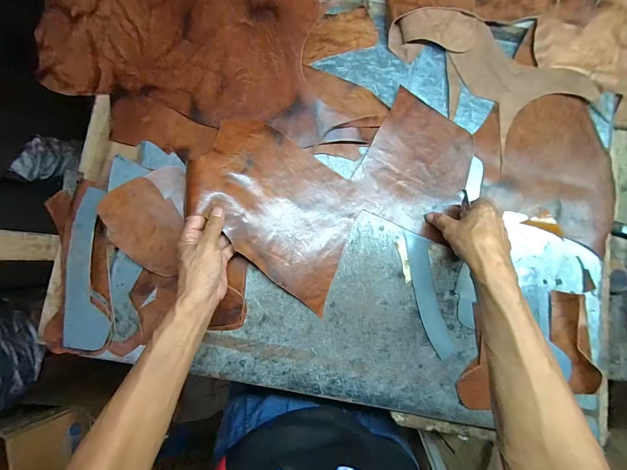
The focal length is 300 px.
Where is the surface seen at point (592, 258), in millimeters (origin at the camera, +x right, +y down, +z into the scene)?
(442, 37, 473)

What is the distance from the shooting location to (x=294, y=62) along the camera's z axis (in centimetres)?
44.9

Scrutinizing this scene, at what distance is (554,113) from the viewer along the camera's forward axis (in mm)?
506

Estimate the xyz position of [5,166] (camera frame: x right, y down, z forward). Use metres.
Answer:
(-1.047, -0.233, 1.012)

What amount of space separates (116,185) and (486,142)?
0.582 metres

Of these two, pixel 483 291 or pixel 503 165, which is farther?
pixel 503 165

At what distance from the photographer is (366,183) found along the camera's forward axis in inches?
18.72

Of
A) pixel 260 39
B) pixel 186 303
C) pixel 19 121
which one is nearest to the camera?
pixel 186 303

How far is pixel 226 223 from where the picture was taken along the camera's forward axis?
0.411 m

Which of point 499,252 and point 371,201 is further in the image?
point 371,201

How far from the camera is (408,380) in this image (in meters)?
0.448

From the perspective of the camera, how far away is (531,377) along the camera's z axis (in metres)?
0.292

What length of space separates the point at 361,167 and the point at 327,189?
65mm

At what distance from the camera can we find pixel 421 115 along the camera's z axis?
0.491 m

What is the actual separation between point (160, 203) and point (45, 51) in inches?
13.71

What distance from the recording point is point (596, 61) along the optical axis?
49.2 cm

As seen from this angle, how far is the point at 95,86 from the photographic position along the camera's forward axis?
47.5 cm

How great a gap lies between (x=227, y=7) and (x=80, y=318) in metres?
0.502

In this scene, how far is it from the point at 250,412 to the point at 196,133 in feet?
1.509

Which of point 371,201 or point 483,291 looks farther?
point 371,201

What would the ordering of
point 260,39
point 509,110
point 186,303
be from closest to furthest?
point 186,303
point 260,39
point 509,110

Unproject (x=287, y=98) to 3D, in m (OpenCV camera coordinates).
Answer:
(-0.040, -0.213, 0.465)

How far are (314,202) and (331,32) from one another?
0.962ft
